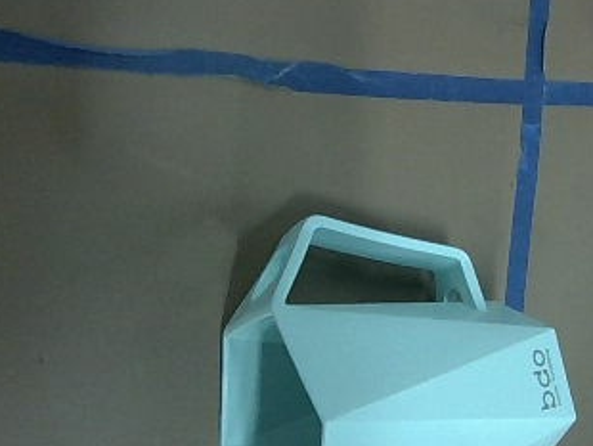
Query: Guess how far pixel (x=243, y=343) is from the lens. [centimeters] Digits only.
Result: 31.5
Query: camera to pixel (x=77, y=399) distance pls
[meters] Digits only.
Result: 0.299
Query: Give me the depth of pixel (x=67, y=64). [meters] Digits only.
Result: 0.283
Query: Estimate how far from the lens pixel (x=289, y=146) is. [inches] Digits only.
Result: 12.4
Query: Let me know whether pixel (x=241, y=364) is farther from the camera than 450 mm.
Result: no
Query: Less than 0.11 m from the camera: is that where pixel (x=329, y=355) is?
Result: no
